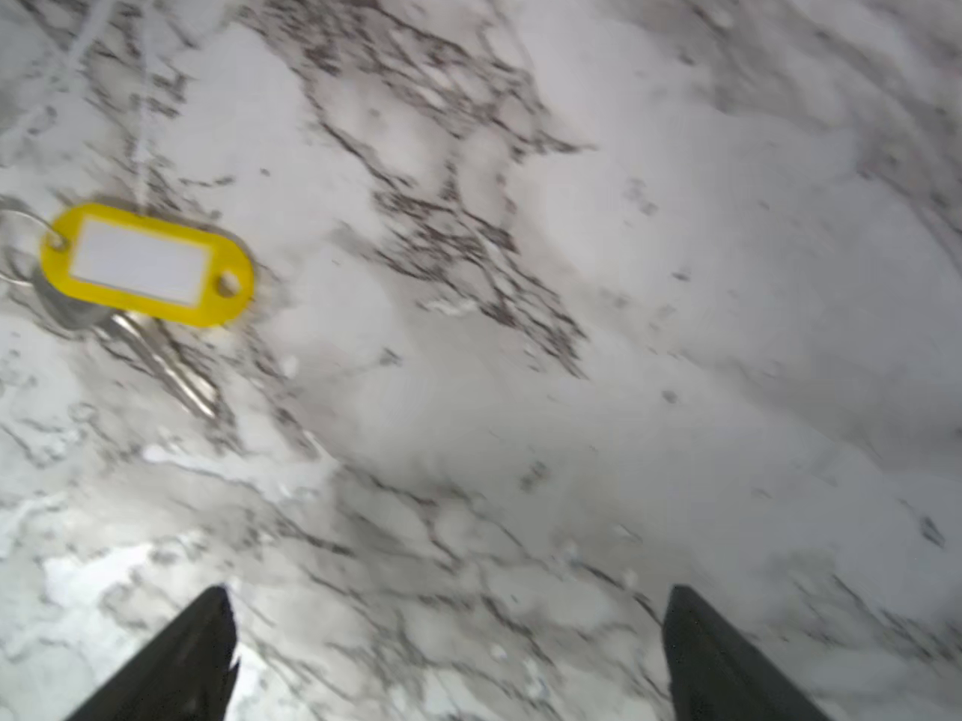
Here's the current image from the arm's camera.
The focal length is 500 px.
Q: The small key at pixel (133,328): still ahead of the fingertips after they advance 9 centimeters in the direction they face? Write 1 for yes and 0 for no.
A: 0
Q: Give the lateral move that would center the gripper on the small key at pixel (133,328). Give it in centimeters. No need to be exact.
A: 8 centimeters to the left
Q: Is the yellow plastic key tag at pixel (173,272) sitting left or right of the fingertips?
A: Left
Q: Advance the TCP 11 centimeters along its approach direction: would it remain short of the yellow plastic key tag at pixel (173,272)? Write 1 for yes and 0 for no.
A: 0
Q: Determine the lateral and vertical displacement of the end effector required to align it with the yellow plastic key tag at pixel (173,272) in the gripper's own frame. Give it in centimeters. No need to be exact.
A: 7 centimeters to the left, then 4 centimeters up
